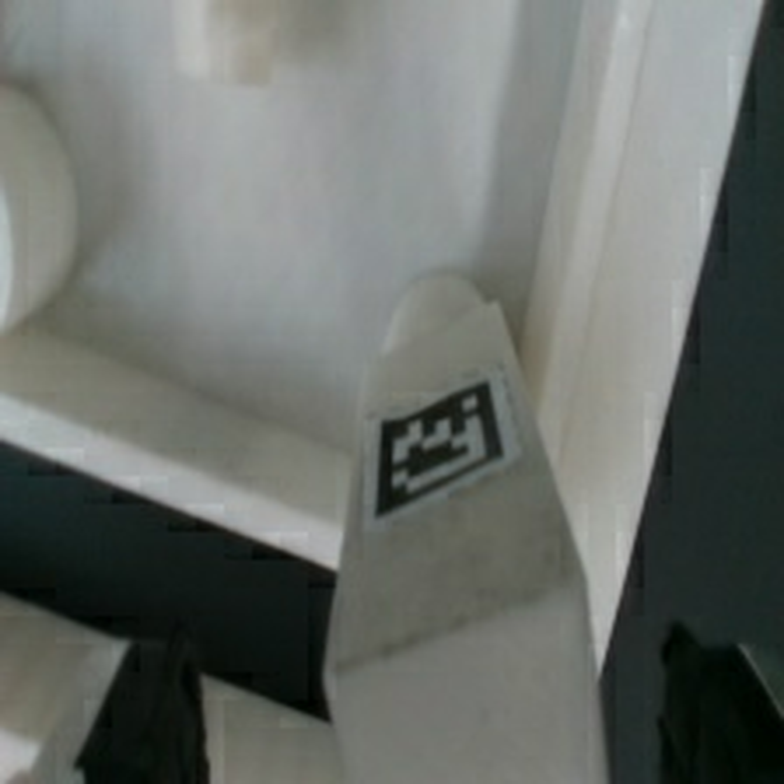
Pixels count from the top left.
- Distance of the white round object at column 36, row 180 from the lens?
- 0.136 m
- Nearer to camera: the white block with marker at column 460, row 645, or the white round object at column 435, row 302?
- the white block with marker
